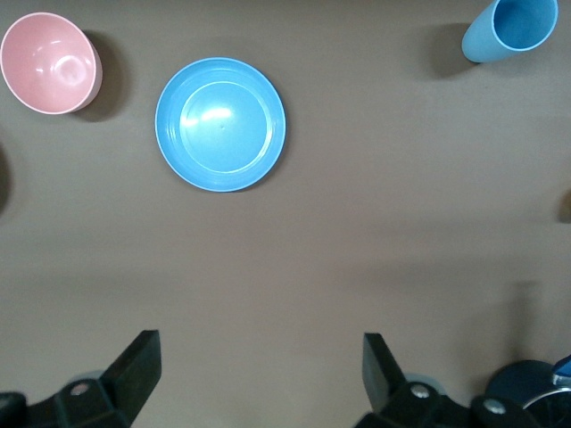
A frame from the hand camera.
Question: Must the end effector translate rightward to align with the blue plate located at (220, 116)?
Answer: no

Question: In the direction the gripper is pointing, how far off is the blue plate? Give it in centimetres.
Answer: around 39.7 cm

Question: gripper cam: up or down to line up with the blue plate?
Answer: up

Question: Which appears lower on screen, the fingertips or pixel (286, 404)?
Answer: pixel (286, 404)

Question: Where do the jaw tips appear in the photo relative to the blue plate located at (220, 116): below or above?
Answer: below

